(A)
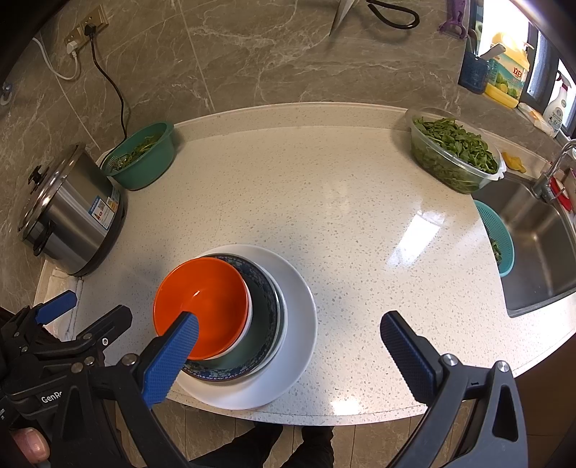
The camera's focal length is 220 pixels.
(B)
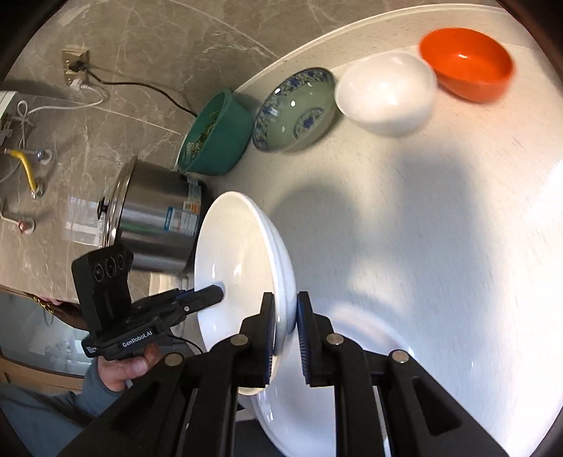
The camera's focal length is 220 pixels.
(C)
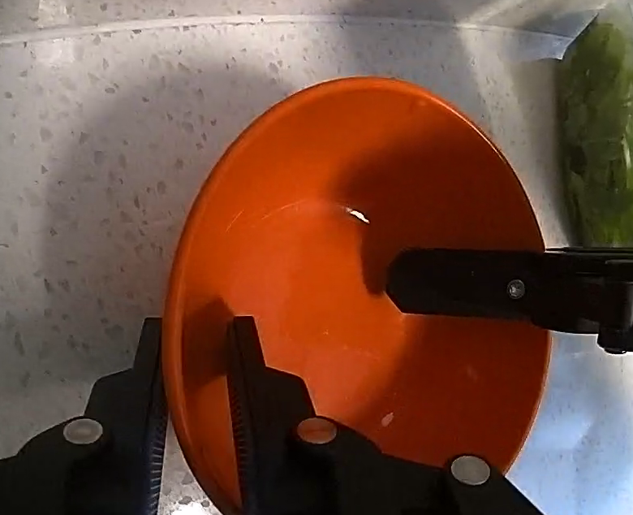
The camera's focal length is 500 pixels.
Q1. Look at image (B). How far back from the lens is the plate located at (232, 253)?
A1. I'd say 20.6 cm.

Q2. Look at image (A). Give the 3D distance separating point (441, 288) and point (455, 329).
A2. Approximately 6.8 cm.

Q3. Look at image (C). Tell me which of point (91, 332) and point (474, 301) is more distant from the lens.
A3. point (474, 301)

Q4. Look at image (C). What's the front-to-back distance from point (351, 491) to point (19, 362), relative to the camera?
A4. Something like 4.8 cm.

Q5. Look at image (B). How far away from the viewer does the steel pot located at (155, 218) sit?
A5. I'd estimate 36.5 cm.

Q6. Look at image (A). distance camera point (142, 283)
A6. Looks like 33.0 cm.

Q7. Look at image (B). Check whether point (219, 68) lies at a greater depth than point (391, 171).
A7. Yes.

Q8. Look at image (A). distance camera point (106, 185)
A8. Estimated at 34.6 cm.

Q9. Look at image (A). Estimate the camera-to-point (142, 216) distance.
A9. That's 41.2 cm.

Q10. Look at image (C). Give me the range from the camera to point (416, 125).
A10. 14.4 cm, roughly.

